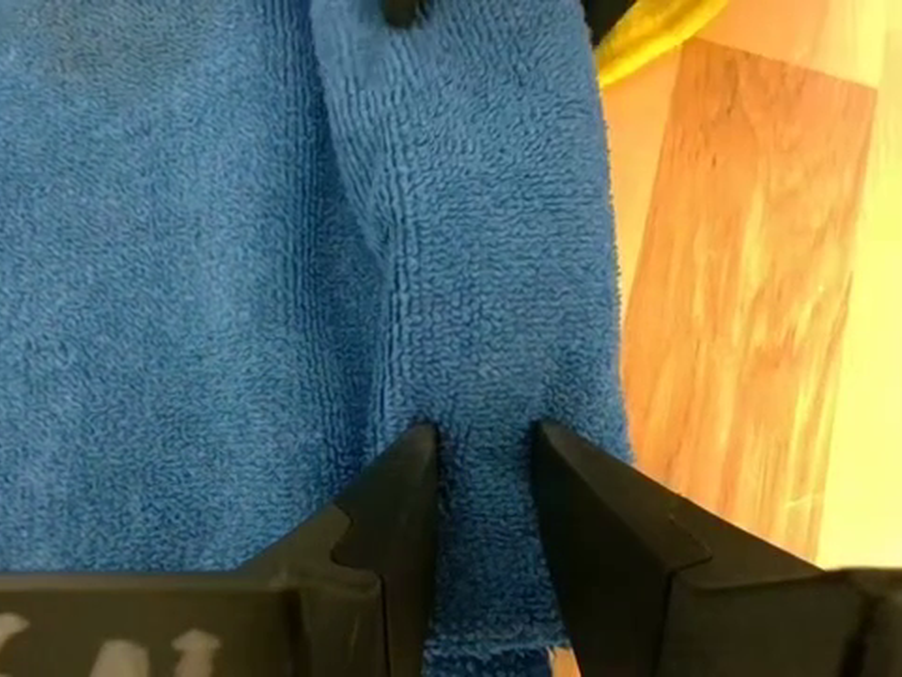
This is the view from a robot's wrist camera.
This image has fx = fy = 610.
Along the gripper's own axes, the blue cloth @ [217, 245] is offset from the fingertips by 2.0in left, 1.3in up and 0.9in forward.
